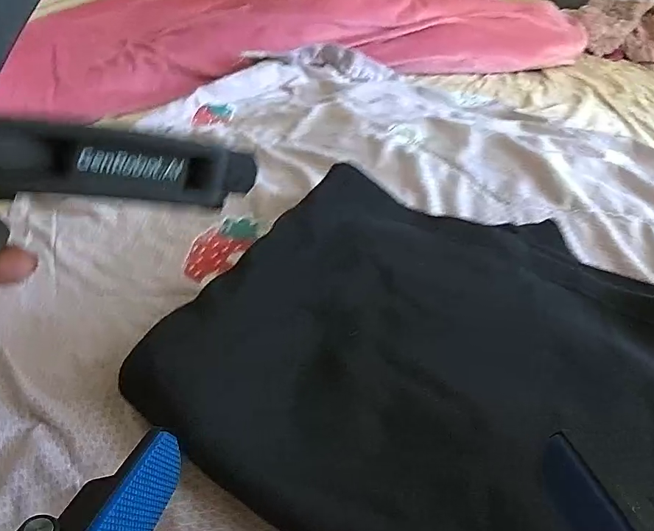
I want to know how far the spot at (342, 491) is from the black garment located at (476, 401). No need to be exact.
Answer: about 7 centimeters
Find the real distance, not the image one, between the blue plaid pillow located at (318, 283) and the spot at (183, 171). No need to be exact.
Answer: There isn't a blue plaid pillow in this view.
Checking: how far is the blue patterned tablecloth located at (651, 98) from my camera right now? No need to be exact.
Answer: I'd need a view that shows the blue patterned tablecloth, and this one doesn't.
